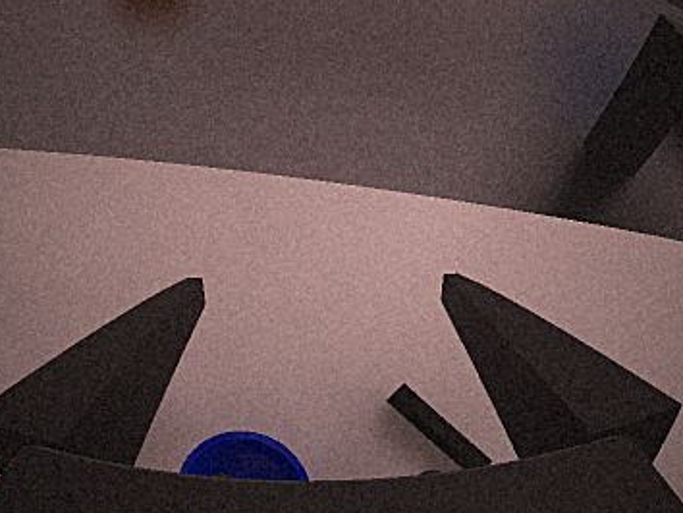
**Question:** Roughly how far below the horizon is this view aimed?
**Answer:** approximately 60°

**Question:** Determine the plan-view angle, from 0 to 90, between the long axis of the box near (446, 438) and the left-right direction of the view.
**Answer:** approximately 44°

